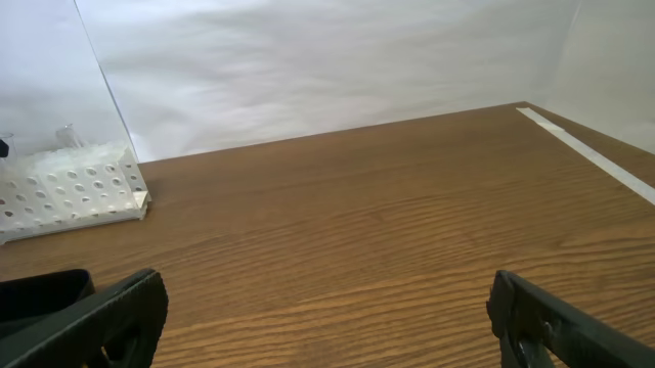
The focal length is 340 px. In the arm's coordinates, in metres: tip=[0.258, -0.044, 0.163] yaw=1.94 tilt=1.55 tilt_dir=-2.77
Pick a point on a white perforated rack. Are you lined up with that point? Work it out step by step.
White perforated rack: at (89, 193)
Where the gripper would land, going straight down: below the picture
Error right in the picture ≈ -0.321 m
Error up in the picture ≈ 0.289 m
Picture right, in the arm's axes = (cos(yaw), sin(yaw)) = (cos(1.94), sin(1.94)) = (-0.361, 0.933)
Picture up, in the arm's axes = (-sin(yaw), cos(yaw)) = (-0.933, -0.361)
Move = error right · picture right + error up · picture up = -0.321 · (-0.361, 0.933) + 0.289 · (-0.933, -0.361) = (-0.154, -0.404) m
Target = tip + move = (0.258, -0.044) + (-0.154, -0.404) = (0.104, -0.448) m
Length of the move = √((-0.154)² + (-0.404)²) = 0.432 m
Lined up (within 0.02 m)? 0.432 ≥ 0.02, so no
